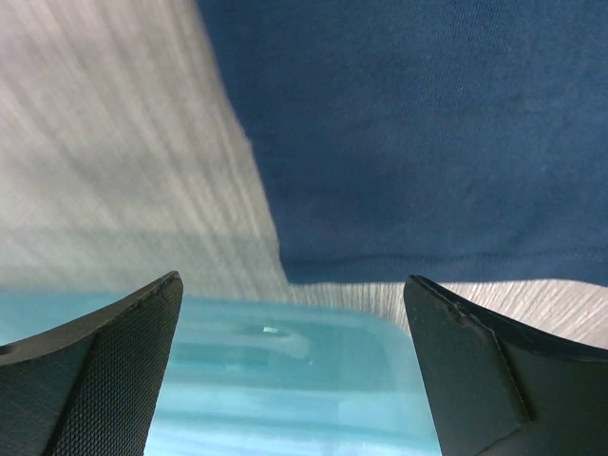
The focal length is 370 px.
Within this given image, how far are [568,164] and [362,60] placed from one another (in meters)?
0.086

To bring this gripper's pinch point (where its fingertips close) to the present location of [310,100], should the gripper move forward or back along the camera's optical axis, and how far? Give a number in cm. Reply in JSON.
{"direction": "back", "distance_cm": 2.9}

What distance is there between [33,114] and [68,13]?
1.82 inches

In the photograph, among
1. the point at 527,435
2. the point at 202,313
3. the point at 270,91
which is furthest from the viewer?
the point at 202,313

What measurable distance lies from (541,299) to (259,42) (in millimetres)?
199

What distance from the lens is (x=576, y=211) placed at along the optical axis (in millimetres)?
151

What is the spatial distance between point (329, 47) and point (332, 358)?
244mm

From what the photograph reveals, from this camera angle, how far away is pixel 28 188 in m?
0.165

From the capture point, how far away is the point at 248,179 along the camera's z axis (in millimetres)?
151

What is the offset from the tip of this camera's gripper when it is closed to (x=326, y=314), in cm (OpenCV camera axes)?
(1.7, 3.5, 8.5)

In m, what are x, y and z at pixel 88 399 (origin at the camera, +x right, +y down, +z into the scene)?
(-0.047, 0.037, 0.080)

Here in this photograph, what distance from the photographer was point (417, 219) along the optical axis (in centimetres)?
16.2

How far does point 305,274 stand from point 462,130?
0.110 metres

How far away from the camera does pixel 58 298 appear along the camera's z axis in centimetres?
25.1

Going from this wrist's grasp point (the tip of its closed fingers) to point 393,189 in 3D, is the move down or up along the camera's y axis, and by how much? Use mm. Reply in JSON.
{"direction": "up", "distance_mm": 34}

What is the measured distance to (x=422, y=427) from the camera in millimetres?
349

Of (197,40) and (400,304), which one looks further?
(400,304)

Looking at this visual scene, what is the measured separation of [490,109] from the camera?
0.388 feet

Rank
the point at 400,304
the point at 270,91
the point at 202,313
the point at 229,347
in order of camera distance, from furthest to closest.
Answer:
the point at 229,347, the point at 202,313, the point at 400,304, the point at 270,91

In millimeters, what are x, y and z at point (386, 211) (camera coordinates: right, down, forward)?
(35, -8, 159)

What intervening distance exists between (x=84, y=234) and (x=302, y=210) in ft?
0.380

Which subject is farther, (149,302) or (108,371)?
(149,302)

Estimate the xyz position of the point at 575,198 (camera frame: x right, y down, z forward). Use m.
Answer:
(0.107, -0.013, 0.145)

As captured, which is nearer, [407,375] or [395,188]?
[395,188]

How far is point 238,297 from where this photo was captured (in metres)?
0.230

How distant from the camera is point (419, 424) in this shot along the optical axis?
35.1cm

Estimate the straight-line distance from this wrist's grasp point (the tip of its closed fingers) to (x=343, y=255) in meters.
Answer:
0.044
